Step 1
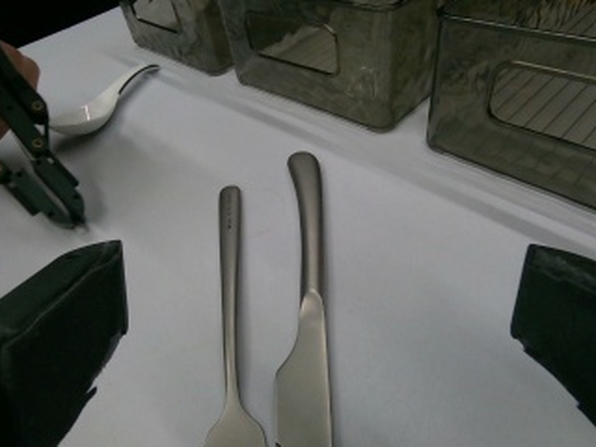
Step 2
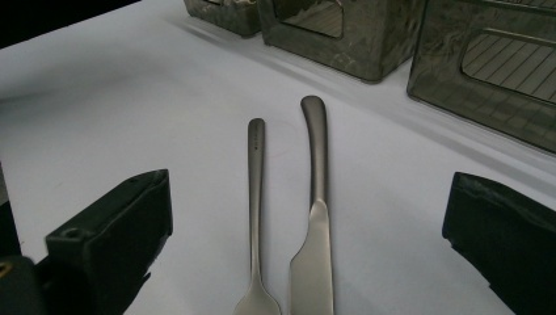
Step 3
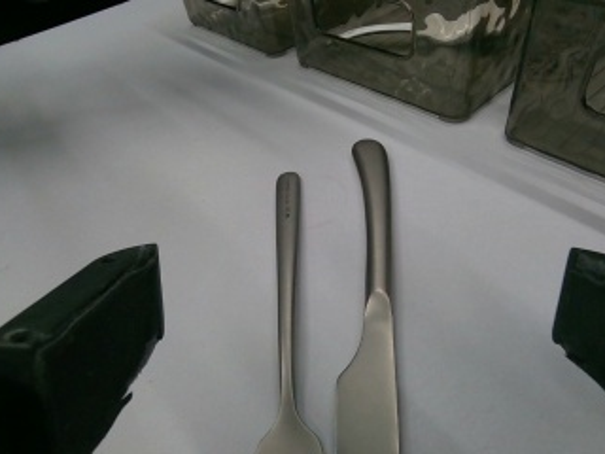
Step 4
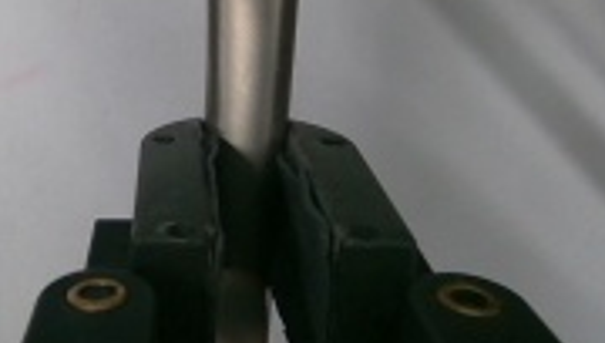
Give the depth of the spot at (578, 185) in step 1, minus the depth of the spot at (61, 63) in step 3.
-8.5 in
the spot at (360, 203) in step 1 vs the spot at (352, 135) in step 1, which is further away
the spot at (352, 135) in step 1
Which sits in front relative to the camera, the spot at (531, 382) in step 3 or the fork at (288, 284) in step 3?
the spot at (531, 382) in step 3
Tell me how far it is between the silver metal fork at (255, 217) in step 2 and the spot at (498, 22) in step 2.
7.0 in
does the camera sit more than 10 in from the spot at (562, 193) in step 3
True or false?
false
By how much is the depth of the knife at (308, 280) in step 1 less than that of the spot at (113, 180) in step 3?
2.7 in
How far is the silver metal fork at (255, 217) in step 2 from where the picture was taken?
6.7 in
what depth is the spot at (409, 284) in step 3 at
6.8 in
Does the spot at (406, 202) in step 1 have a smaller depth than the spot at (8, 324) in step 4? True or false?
false
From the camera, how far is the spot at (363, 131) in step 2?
8.1 in
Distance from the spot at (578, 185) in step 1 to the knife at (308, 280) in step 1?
5.3 in
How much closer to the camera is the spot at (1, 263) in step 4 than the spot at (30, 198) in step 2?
2.8 in
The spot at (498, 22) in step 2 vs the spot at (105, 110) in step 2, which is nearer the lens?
the spot at (498, 22) in step 2
